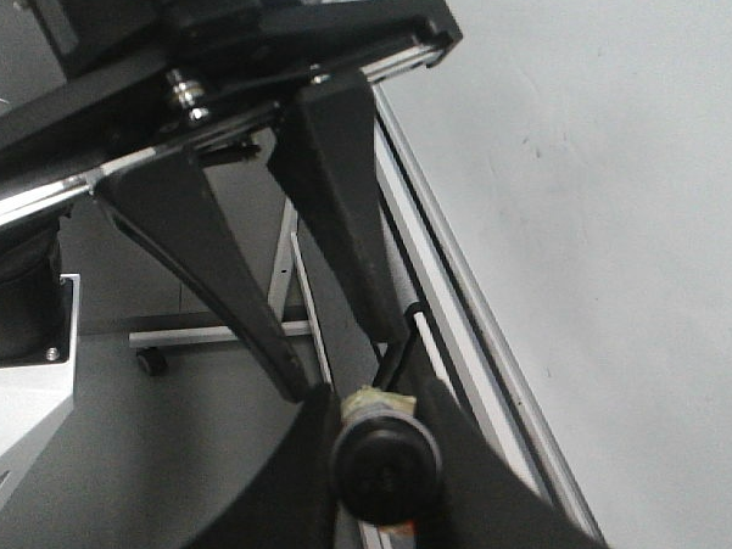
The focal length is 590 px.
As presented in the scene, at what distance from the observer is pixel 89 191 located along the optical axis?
0.150 m

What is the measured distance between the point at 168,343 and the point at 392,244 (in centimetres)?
80.3

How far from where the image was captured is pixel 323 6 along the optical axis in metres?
0.162

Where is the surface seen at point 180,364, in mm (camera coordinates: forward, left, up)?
(1303, 399, -194)

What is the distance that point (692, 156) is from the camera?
27.5 cm

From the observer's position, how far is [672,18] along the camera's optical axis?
11.08 inches

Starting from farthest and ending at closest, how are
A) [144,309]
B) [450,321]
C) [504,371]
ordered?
1. [144,309]
2. [450,321]
3. [504,371]

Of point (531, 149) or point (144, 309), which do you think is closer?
point (531, 149)

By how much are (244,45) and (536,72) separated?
28.4 centimetres

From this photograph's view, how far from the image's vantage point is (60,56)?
0.141 meters

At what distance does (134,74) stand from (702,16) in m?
0.252

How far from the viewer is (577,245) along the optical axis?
0.351 meters

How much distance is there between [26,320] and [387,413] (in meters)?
0.390

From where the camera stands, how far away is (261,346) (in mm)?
157

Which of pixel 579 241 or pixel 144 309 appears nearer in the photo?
pixel 579 241

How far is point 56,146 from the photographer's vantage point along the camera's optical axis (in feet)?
0.468

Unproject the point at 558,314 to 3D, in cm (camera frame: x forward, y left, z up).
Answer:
(37.2, -12.0, -2.5)
